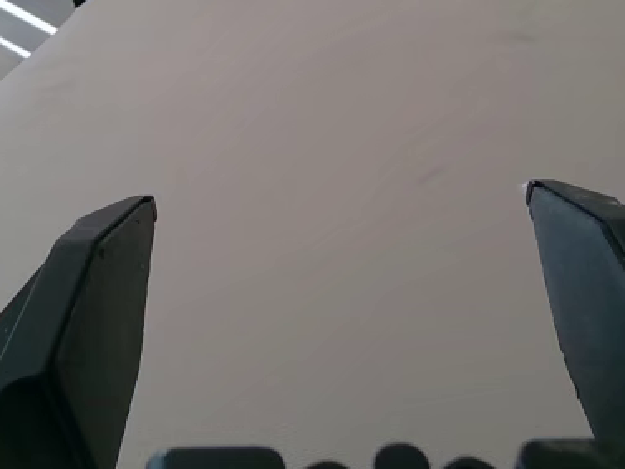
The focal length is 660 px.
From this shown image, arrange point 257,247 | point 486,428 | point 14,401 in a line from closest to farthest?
point 14,401
point 486,428
point 257,247

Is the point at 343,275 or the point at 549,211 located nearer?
the point at 549,211

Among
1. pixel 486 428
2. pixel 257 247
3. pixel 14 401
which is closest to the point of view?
pixel 14 401

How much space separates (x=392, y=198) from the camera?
25.4 centimetres

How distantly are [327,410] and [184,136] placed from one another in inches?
6.65

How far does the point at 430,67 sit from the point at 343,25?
0.076 meters

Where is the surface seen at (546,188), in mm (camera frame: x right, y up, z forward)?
(42, 8, 119)

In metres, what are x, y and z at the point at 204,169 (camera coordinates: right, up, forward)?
(-0.048, 0.029, 0.288)

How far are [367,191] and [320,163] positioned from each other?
29 millimetres

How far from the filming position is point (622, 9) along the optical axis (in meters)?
0.341

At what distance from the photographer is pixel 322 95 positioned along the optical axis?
321 mm

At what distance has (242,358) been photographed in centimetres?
20.6

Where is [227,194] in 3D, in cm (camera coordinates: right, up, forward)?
(-3.5, 1.7, 27.2)

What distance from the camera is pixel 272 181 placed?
0.898 feet

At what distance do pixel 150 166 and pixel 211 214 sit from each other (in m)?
0.053

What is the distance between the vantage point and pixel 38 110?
1.179 feet

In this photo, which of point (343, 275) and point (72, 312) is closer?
point (72, 312)

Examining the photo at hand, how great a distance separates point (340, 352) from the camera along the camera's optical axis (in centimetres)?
20.3

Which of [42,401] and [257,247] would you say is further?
[257,247]

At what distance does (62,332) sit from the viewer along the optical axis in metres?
0.082

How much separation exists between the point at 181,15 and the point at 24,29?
1766 mm

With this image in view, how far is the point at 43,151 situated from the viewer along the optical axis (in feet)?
1.063

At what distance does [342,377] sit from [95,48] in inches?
12.12
